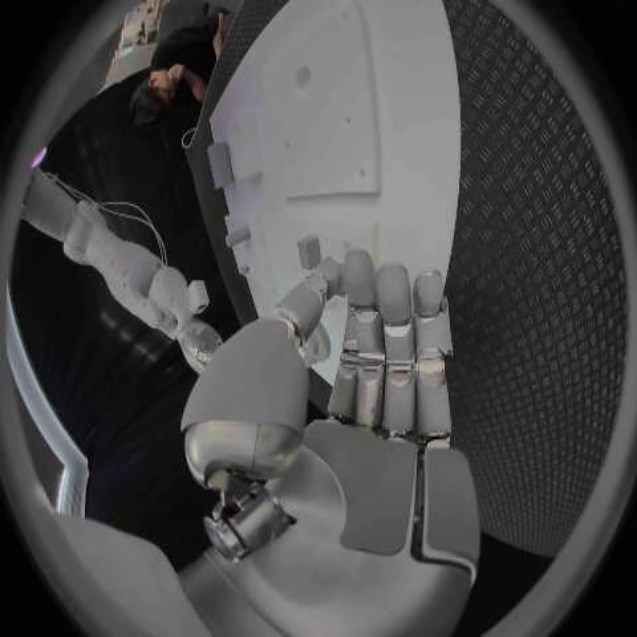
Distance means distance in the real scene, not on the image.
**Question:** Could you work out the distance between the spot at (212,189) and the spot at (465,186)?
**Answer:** 48.6 centimetres

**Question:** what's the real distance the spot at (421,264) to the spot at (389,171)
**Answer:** 5.5 centimetres

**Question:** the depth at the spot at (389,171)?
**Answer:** 9.7 centimetres

